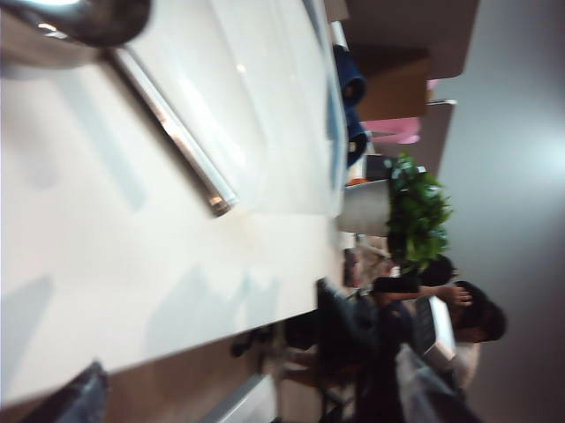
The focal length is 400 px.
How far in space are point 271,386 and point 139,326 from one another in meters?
0.31

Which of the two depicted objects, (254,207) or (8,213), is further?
(254,207)

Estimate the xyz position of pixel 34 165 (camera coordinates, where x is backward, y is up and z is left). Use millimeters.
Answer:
(-208, 25, 131)

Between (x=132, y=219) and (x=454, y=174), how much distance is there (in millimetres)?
3433

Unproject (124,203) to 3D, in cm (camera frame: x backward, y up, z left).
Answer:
(-27.4, 0.7, 11.2)

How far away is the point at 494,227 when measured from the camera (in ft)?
10.92

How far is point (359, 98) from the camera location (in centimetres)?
101.5

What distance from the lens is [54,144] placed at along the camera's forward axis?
21.9 centimetres

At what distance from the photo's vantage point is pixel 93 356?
244 millimetres

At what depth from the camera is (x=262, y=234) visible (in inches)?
20.35

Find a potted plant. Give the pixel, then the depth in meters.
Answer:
[416,211], 0.937 meters

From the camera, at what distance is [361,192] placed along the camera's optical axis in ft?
3.31

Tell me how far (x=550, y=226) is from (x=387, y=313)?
11.109 ft

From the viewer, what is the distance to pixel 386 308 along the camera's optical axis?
427 mm

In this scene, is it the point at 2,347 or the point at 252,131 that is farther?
the point at 252,131

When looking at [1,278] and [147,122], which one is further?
[147,122]

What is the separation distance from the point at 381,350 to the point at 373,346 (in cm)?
1.0

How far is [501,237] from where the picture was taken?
3.32m
